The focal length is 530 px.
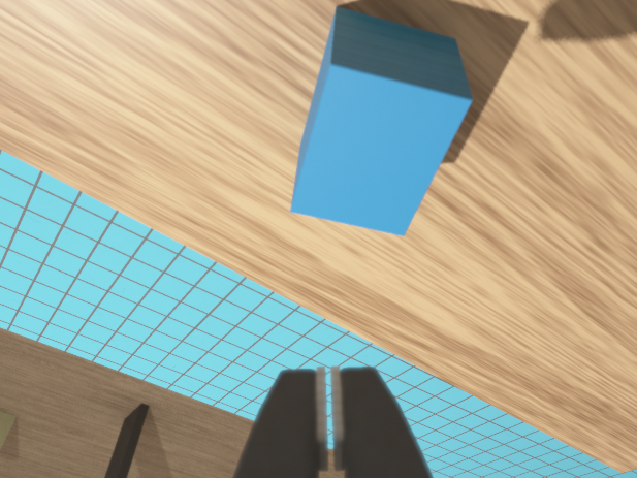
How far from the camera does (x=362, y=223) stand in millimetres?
198

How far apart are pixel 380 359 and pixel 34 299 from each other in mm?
217

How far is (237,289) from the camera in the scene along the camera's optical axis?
30.1 cm

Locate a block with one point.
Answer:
[378,122]

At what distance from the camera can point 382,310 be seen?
1.000ft

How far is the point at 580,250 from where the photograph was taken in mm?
261

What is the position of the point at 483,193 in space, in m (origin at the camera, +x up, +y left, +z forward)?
(0.021, -0.075, 0.239)

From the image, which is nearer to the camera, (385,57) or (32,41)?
(385,57)

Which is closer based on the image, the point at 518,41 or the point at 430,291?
the point at 518,41

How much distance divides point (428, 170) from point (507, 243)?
0.102m

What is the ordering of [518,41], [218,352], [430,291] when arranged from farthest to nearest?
[218,352], [430,291], [518,41]

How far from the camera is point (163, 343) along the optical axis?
1.134ft

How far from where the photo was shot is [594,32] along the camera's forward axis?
18.4 centimetres

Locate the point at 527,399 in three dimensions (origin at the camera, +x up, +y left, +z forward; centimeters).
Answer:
(-11.1, -14.5, 36.6)

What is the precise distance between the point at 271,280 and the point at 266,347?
0.069m

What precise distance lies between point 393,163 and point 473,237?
0.327 feet

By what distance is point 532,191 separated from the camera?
0.236 m

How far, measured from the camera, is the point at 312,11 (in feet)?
0.608
